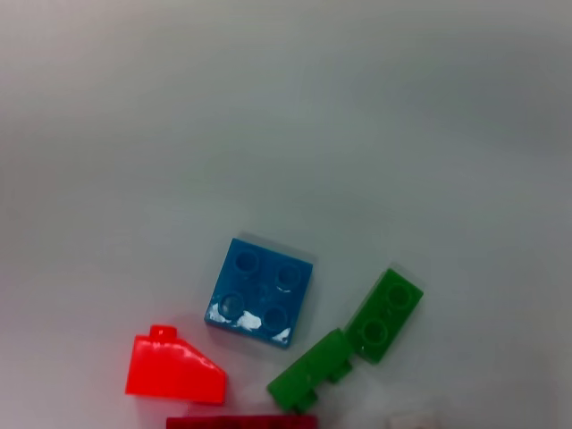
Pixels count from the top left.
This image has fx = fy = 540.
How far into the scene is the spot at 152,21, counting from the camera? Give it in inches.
9.1 inches.
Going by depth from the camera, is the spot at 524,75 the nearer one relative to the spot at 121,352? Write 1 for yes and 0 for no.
0
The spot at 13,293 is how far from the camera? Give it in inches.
7.6 inches.
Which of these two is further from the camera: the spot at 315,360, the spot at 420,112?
The spot at 420,112.
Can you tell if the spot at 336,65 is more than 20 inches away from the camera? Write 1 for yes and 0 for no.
0
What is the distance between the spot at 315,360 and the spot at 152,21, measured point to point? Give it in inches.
6.1 inches.
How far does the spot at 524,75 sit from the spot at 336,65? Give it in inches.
3.2 inches.
